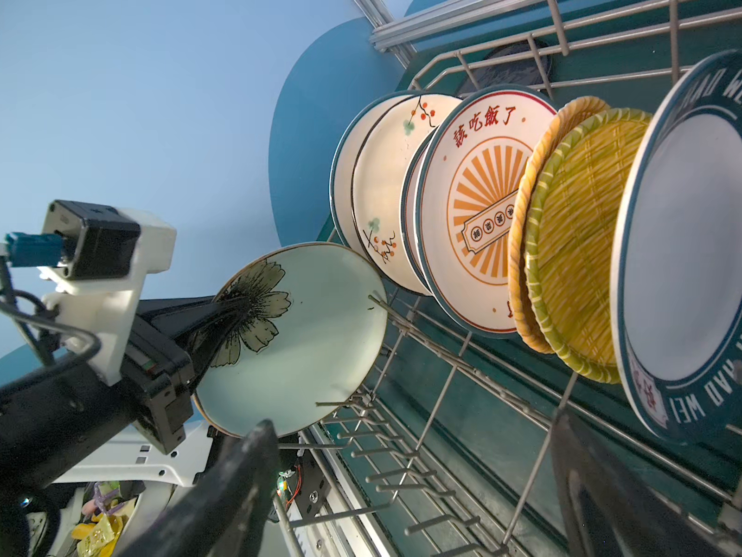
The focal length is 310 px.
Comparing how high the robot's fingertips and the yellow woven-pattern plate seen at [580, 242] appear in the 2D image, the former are lower.
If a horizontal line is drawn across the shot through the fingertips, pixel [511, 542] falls below it.
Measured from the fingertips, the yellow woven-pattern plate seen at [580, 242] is 18.6 centimeters away.
